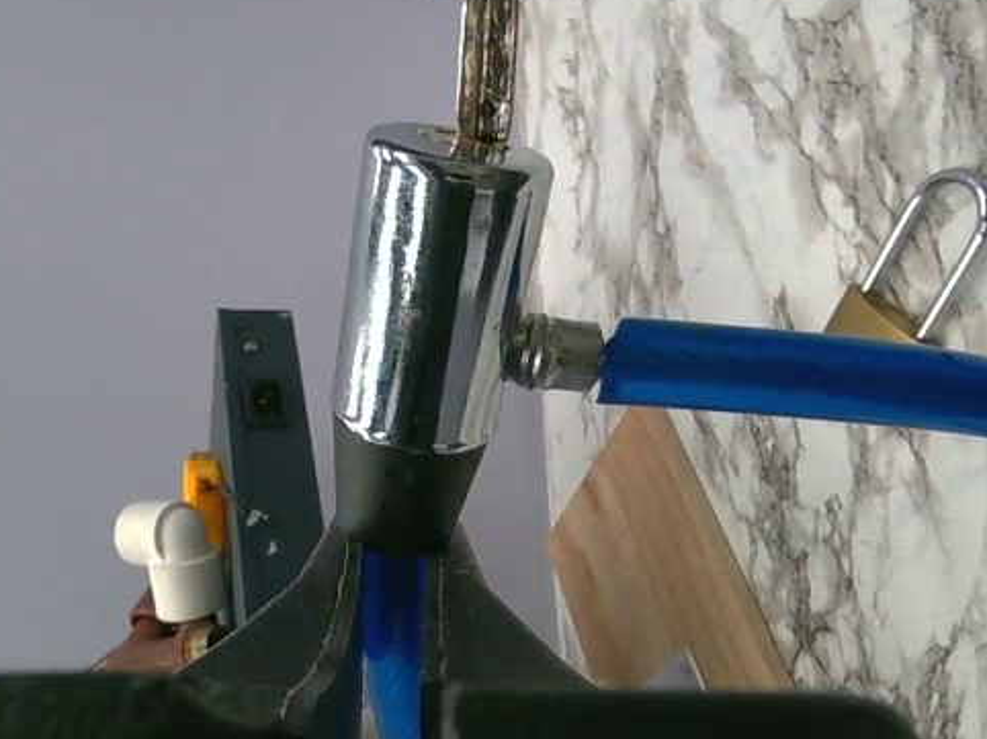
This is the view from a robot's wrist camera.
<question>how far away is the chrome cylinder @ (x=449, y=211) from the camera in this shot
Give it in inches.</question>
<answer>I'd say 3.9 inches.</answer>
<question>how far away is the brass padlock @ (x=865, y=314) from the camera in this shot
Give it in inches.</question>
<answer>I'd say 15.3 inches.</answer>
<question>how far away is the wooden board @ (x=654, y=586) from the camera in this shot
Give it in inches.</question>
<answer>I'd say 22.8 inches.</answer>
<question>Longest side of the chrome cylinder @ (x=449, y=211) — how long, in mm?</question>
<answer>around 41 millimetres</answer>
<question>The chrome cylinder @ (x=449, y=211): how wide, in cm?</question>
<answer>About 2.4 centimetres.</answer>
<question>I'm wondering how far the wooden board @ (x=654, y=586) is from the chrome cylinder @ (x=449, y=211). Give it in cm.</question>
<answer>Best guess: 52.3 centimetres.</answer>
